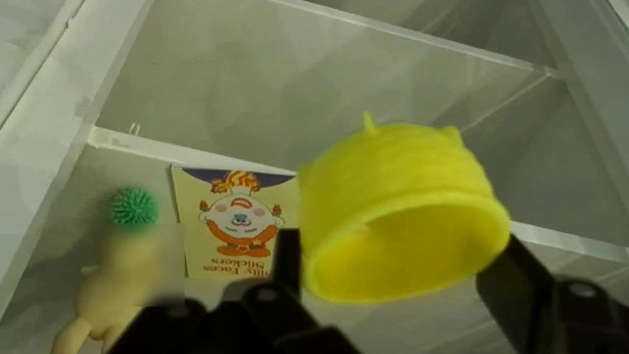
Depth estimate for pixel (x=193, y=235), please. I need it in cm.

48.4cm

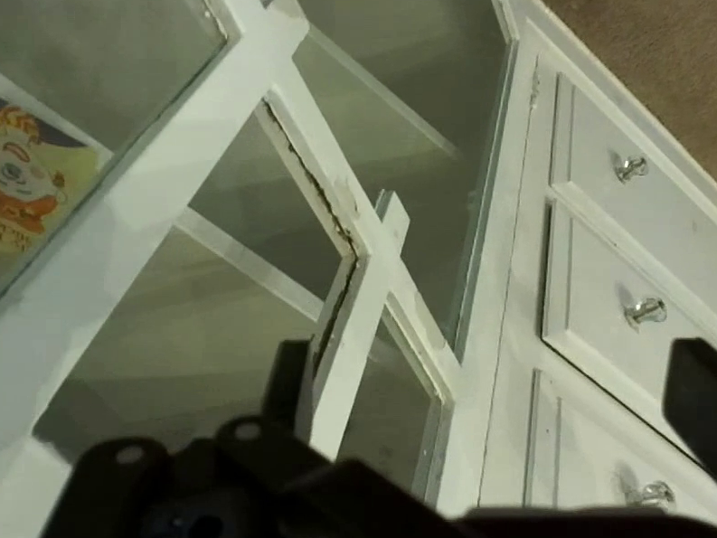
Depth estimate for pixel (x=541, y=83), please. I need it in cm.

84.2cm

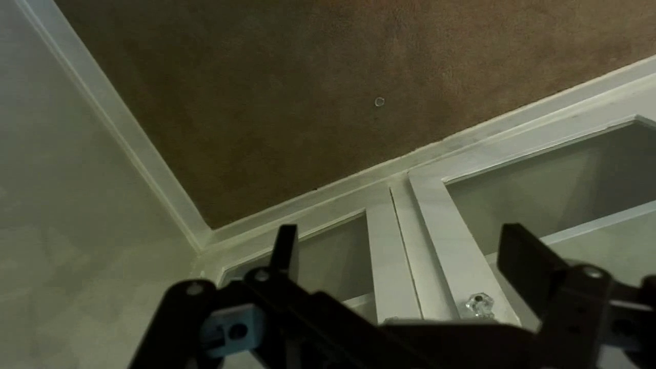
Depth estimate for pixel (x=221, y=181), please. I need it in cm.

96.7cm

